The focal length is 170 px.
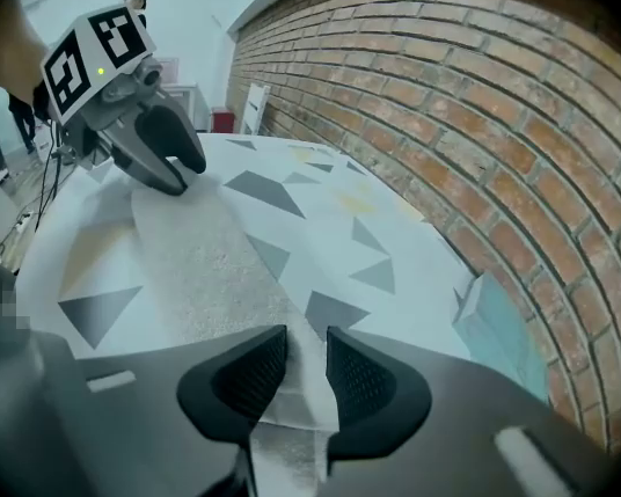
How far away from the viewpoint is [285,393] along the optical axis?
0.090 metres

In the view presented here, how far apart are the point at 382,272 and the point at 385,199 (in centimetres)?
20.1

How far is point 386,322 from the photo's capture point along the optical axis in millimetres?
147

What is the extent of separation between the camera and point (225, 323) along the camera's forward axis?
0.105 m

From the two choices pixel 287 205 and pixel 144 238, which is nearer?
pixel 144 238

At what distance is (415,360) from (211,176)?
0.897 ft

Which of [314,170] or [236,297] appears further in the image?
[314,170]

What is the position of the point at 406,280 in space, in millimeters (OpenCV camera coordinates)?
(114, 39, 193)

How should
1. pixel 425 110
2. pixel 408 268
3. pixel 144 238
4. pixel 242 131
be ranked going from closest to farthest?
pixel 144 238
pixel 408 268
pixel 425 110
pixel 242 131

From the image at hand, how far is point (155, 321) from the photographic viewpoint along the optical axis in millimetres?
87

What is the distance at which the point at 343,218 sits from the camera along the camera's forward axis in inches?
9.28

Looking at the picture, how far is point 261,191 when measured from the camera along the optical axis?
0.217 meters

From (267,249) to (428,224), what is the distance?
32.4 centimetres

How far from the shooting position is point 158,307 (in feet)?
0.305

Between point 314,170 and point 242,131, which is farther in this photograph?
point 242,131

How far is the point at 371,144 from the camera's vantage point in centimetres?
38.4

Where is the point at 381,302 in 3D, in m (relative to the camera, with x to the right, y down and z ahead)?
(0.069, 0.053, 0.160)

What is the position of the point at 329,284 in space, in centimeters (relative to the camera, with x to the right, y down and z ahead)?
(1.7, 3.2, 15.6)

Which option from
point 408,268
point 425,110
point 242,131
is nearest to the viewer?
point 408,268

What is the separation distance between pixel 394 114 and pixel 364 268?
0.374 metres

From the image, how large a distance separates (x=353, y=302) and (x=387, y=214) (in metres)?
0.199

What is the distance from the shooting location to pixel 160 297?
98 mm

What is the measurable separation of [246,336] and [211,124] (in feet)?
6.887
